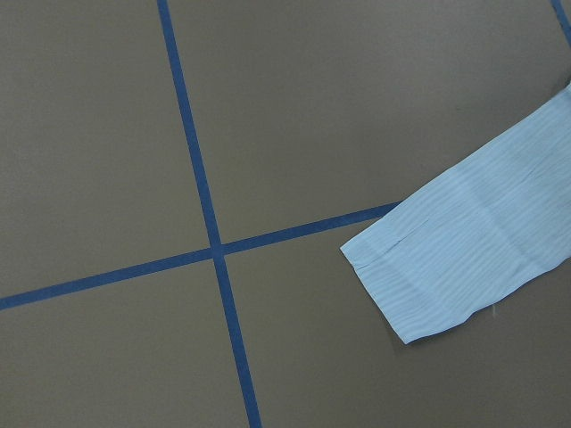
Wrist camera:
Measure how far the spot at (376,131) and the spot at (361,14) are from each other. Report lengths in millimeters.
126 mm
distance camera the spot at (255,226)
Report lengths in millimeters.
376 mm
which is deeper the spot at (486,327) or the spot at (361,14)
the spot at (361,14)
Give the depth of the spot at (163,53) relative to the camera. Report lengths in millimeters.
405 mm
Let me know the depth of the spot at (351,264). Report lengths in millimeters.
372 mm
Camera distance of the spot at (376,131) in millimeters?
398 mm
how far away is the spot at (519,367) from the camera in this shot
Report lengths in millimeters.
359 mm
